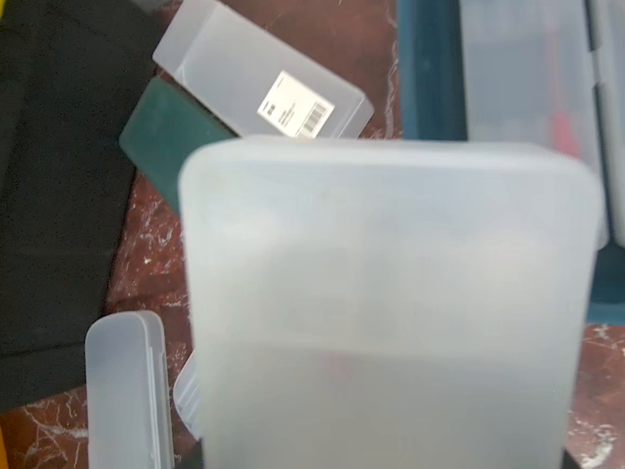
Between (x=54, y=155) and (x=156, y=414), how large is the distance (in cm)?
20.7

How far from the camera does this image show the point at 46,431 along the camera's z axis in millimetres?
408

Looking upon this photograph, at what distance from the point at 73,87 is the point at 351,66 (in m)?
0.22

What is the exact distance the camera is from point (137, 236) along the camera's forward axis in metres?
0.37

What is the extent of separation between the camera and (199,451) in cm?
8.2

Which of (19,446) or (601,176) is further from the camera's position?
(19,446)

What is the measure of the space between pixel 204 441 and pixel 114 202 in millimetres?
337

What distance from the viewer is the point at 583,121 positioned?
7.06 inches

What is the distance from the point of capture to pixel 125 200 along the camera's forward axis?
0.38 metres

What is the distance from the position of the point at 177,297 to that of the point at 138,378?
67 mm

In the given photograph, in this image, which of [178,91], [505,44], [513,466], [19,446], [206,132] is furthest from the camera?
[19,446]

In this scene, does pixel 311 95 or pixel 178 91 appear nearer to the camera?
pixel 311 95

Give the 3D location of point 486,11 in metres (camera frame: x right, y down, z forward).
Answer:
(0.111, -0.132, 0.210)

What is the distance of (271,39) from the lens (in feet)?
0.90

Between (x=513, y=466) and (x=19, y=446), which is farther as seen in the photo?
(x=19, y=446)

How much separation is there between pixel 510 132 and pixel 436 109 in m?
0.05

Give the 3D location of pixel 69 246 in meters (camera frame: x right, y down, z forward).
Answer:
(-0.195, 0.008, 0.338)

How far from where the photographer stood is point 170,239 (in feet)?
1.17

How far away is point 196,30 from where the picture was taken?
32.2cm

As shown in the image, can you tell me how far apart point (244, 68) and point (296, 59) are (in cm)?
4.8

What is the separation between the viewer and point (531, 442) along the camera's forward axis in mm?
61

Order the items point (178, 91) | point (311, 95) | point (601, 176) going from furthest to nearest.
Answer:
point (178, 91) → point (311, 95) → point (601, 176)

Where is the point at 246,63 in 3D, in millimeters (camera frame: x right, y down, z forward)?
(-47, -122, 284)
